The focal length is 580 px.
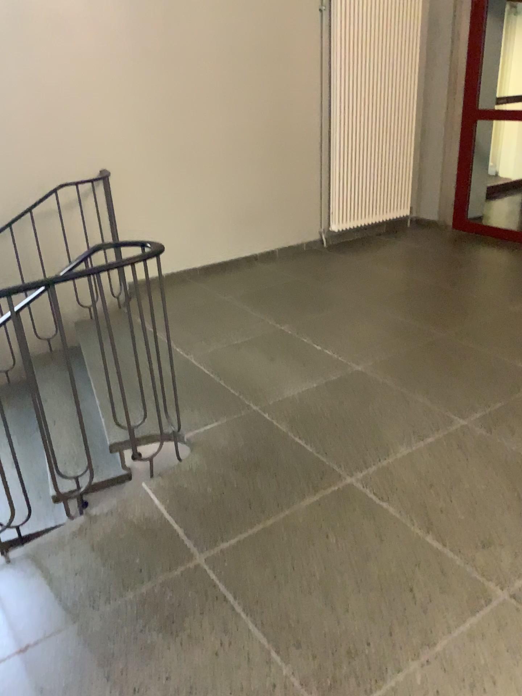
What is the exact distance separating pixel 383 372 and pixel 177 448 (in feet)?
3.85

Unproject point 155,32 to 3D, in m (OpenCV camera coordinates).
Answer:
(-0.73, -2.15, 4.02)

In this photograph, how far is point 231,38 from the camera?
435 centimetres

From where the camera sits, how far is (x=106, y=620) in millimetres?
1741

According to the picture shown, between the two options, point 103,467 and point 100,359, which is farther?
point 103,467

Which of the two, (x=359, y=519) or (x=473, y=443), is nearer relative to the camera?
(x=359, y=519)

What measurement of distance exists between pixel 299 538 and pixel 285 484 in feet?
1.01

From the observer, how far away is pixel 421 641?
5.32 ft

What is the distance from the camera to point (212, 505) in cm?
219

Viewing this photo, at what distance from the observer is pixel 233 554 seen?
1.95 meters

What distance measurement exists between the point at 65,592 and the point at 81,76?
3304mm

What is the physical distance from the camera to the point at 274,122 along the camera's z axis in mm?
4770

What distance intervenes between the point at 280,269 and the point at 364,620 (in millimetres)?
3404

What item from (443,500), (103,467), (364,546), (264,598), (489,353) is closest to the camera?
(264,598)

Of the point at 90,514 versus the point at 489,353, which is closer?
the point at 90,514

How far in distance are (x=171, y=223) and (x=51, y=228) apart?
36.8 inches

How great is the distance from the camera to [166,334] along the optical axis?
8.01 feet

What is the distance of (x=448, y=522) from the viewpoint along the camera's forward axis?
6.70 ft

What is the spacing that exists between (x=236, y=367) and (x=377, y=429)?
3.08ft

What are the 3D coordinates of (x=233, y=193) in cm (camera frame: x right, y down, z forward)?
(-22, -122, 478)

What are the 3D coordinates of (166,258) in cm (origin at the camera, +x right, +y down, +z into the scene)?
(-76, -66, 464)

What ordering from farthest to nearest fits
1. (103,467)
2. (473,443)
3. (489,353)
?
(489,353) → (103,467) → (473,443)

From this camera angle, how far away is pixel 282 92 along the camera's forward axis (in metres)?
4.72
